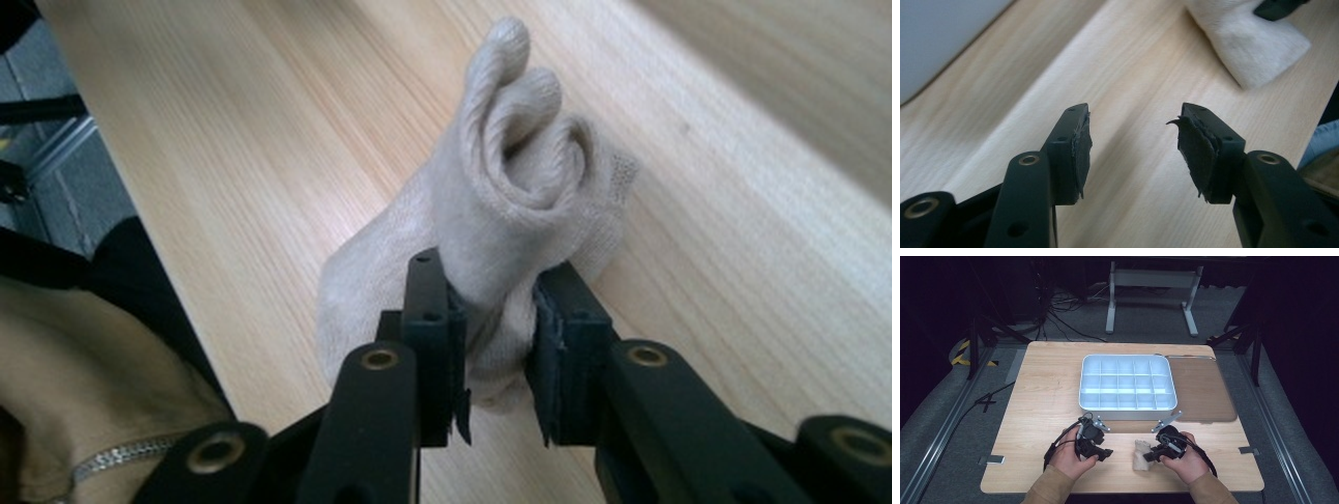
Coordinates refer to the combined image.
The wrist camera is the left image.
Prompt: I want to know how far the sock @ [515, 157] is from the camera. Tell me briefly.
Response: Around 8.2 centimeters.

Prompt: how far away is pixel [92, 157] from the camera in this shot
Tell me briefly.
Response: Its depth is about 119.5 centimeters.

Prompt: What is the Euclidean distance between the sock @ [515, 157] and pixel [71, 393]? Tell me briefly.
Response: About 23.9 centimeters apart.

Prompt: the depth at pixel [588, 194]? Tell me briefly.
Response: It's 8.5 centimeters away.

